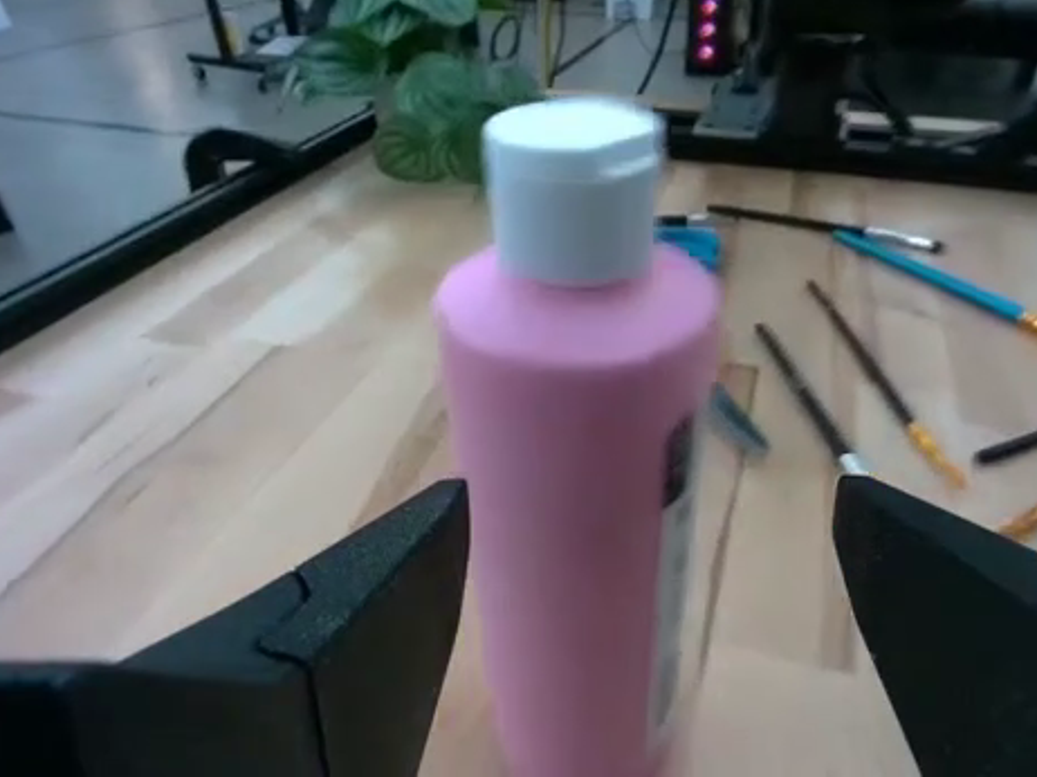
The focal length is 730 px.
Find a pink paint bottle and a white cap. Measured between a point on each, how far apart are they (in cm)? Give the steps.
Pink paint bottle: at (577, 306), depth ≈ 11.2 cm
White cap: at (573, 147), depth ≈ 10.2 cm
Offset in the image plane ≈ 2.1 cm
Depth offset = 11.2 − 10.2 = 1.0 cm
Total distance = √(offset in the image plane² + depth offset²) = √(2.1² + 1.0²) = 2.3 cm
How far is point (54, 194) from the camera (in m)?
2.787
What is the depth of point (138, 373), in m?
0.341
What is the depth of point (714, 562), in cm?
24.7
